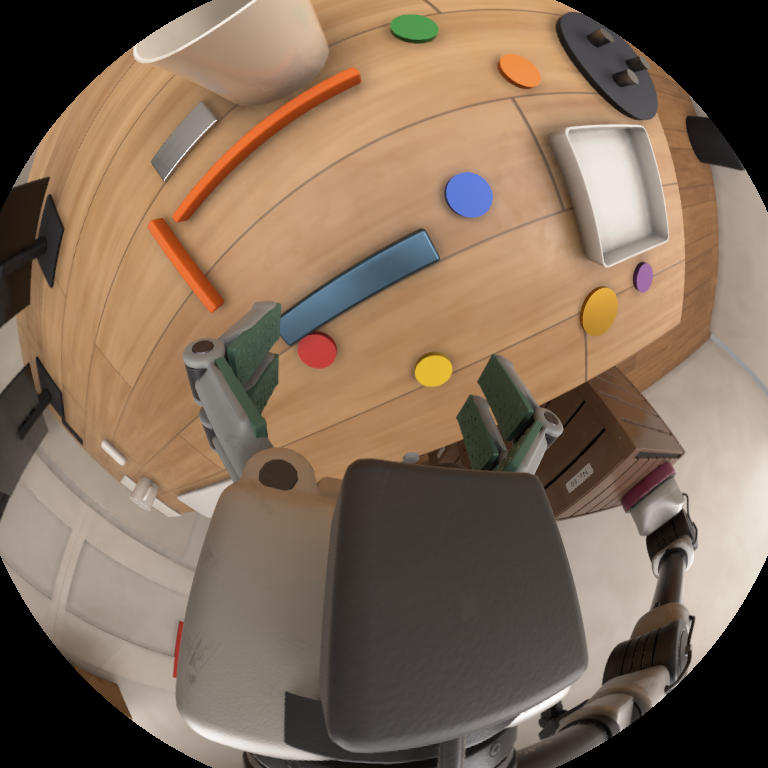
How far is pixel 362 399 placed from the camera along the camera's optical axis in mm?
324

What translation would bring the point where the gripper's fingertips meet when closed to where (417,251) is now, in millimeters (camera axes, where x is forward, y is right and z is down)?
(64, 31, -107)

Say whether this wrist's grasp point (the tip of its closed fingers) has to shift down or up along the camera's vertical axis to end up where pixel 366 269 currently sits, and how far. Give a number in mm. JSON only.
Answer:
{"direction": "up", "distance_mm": 93}

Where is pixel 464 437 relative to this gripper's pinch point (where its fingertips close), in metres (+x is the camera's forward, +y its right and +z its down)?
(0.007, 0.049, 0.041)

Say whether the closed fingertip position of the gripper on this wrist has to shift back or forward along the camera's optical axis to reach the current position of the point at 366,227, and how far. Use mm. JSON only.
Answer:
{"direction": "forward", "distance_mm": 63}

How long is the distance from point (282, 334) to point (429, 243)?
0.171 m

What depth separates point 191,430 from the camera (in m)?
0.374

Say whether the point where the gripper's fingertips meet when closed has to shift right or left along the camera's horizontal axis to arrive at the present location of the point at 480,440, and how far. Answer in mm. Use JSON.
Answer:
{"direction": "right", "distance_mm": 53}

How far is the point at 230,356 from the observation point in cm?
7.7

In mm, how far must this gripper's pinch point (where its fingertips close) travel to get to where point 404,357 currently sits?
154

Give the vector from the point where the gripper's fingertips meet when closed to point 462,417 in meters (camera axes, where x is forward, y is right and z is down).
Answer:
(0.015, 0.050, 0.030)

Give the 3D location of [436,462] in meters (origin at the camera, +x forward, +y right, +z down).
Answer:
(1.040, 0.226, 0.338)

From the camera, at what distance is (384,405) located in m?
0.331

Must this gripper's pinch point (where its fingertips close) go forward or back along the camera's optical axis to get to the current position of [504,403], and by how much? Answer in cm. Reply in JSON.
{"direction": "back", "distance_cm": 2.4}

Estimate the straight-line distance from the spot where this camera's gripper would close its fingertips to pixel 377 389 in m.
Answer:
0.180

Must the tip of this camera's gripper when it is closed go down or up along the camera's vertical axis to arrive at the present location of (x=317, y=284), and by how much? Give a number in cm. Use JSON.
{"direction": "up", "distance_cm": 8.9}

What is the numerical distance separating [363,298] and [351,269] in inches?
1.19

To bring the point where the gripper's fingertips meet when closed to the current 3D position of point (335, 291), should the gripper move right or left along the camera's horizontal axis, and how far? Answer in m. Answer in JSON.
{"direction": "left", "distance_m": 0.044}

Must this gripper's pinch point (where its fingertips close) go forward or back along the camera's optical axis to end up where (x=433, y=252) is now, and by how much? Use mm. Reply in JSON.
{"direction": "forward", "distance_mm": 65}

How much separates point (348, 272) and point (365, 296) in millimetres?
28
